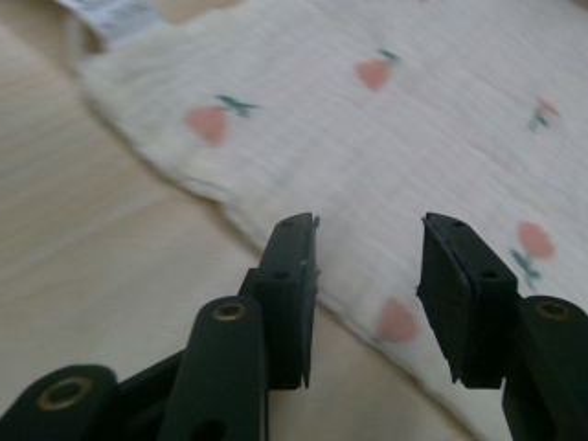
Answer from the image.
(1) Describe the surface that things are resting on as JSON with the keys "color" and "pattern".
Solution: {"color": "light beige", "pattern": "faint wood grain"}
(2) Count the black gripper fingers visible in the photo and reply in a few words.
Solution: Two gripper fingers
(3) Camera-to-cloth @ (495,120) range? Roughly is fine.
Solution: 19 cm
(4) depth of the spot at (326,326)
Roughly is fine.
Solution: 13 cm
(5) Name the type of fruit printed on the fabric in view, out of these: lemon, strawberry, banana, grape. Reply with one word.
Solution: Strawberry
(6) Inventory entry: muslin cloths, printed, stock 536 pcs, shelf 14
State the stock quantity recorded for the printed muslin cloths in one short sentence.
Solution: The recorded stock is 536 pcs.
